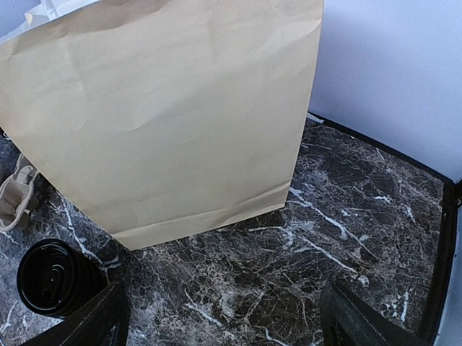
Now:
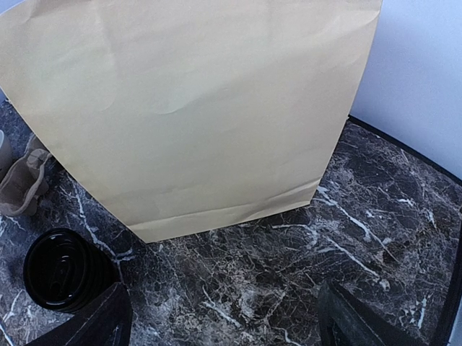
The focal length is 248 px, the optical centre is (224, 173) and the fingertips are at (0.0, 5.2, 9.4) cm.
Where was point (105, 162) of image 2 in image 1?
[83, 175]
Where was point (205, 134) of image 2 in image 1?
[169, 146]
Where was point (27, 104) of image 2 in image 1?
[13, 127]
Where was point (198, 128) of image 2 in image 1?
[161, 141]
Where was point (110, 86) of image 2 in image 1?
[81, 109]
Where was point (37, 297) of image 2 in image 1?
[30, 304]
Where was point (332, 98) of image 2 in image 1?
[285, 104]
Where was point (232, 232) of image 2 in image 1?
[210, 237]
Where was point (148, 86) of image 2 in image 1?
[113, 107]
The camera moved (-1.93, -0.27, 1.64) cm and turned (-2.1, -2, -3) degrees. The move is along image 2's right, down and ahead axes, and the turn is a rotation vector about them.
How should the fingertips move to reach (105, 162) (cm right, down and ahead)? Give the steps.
In image 1: (83, 175)
Lens distortion: too large to triangulate
Depth ~ 14.9 cm
Right of the camera ~ -7.8 cm
Down from the camera ~ -0.7 cm
From the fingertips = (right, down, depth) - fingertips = (-7.8, -0.7, 14.9) - (0.0, 5.2, 9.4) = (-7.8, -5.9, 5.5) cm
Would closing now pinch that exact spot? no
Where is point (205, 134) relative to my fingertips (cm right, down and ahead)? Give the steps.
In image 1: (169, 146)
Lens distortion: small
With the camera's turn undone = (169, 146) rotated by (2.1, 2, 3) degrees = (179, 134)
Shift in x = 179 - 205 = -26 px
Pixels from centre = 179 - 224 = -45 px
Depth = (focal length * move right - pixels from centre * move ahead) / shift = (248 * (-1.93) - (-45) * 1.64) / (-26) = (-478.64 - (-73.8)) / (-26) = -404.84 / (-26) = 15.6 cm
Right of the camera = (x - centre x) * depth / focal length = (205 - 224) * 15.6 / 248 = -1.2 cm
Down from the camera = (y - centre y) * depth / focal length = (134 - 173) * 15.6 / 248 = -2.5 cm
From the fingertips = (right, down, depth) - fingertips = (-1.2, -2.5, 15.6) - (0.0, 5.2, 9.4) = (-1.2, -7.7, 6.2) cm
Would closing now pinch that exact spot? no
